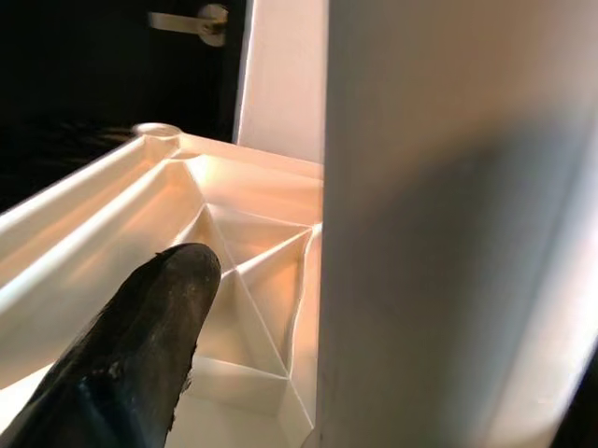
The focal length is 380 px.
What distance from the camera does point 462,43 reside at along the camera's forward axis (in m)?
0.09

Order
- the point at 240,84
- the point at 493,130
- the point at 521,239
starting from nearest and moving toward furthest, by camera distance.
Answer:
the point at 521,239 < the point at 493,130 < the point at 240,84

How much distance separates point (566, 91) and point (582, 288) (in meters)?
0.03

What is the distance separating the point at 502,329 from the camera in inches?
2.41

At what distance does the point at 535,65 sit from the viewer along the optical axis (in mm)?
74

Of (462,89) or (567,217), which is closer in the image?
(567,217)

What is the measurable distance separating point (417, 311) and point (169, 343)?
0.143 ft

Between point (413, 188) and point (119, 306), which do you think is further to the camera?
point (413, 188)

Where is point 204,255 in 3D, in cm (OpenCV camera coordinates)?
(-2.3, 0.9, 9.3)

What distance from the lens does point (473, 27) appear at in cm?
8.4

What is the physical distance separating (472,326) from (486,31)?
6.3 centimetres

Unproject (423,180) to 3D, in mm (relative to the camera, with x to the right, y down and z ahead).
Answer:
(29, -9, 89)

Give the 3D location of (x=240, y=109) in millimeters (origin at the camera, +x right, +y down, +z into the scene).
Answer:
(-93, -173, 595)

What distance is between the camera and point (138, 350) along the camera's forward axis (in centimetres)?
6.1

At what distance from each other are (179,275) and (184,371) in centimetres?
1.9

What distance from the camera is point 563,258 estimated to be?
0.06 metres

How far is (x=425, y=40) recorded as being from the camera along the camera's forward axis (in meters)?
0.09

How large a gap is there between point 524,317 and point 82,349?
0.07 metres

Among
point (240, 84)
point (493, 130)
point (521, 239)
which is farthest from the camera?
point (240, 84)

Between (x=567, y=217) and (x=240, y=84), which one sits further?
(x=240, y=84)

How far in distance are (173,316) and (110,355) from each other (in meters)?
0.01

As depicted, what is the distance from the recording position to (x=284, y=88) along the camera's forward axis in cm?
57.2

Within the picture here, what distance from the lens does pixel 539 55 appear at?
0.07 meters
